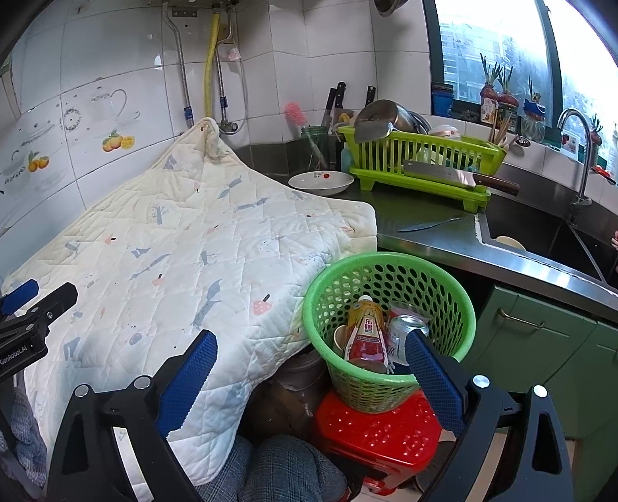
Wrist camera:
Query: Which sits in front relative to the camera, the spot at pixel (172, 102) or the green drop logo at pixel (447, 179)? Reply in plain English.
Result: I'd need a view that shows the green drop logo, and this one doesn't.
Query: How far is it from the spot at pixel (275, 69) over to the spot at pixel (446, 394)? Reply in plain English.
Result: As the crow flies, the spot at pixel (275, 69) to the spot at pixel (446, 394) is 0.913 m.
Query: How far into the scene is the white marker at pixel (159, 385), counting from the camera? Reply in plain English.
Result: I don't see any white marker in this image.
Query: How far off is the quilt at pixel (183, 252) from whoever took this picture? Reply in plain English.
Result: The camera sees the quilt at pixel (183, 252) at a depth of 0.442 m.
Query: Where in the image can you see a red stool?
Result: (377, 427)
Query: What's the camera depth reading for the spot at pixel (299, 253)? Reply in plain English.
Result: In this image, the depth of the spot at pixel (299, 253) is roughly 0.405 m.
